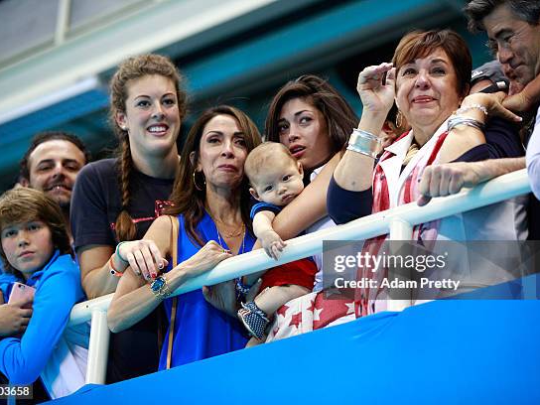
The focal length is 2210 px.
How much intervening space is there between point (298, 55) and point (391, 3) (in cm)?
104

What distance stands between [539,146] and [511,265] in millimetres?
309

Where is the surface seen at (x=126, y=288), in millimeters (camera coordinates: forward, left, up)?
(6644, 431, -258)

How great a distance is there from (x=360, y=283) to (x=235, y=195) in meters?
1.41

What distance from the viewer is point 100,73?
45.6 ft

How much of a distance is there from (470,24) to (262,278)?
3.11 ft

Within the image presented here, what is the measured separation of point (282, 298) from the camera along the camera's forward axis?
6.25 metres

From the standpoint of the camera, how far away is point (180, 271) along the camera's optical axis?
641cm

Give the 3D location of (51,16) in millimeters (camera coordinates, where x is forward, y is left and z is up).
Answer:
(15475, 1530, 1301)

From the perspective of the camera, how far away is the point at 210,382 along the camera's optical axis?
20.1ft

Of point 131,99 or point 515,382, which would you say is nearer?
point 515,382

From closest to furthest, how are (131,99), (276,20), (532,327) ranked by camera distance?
(532,327) < (131,99) < (276,20)

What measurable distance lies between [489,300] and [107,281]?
2.17 m

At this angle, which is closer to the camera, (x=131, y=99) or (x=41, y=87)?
(x=131, y=99)

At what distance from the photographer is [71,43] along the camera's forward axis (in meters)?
14.9

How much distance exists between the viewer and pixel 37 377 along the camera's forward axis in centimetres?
706

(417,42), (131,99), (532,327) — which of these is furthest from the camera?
(131,99)

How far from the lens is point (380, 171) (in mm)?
6012

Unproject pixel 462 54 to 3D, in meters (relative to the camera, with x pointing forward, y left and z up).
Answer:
(6.18, -0.54, 0.41)

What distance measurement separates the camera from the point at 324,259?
5.93m

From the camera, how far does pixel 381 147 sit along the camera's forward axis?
6332mm

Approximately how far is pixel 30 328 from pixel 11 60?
8763 millimetres

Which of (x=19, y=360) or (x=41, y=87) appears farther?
(x=41, y=87)
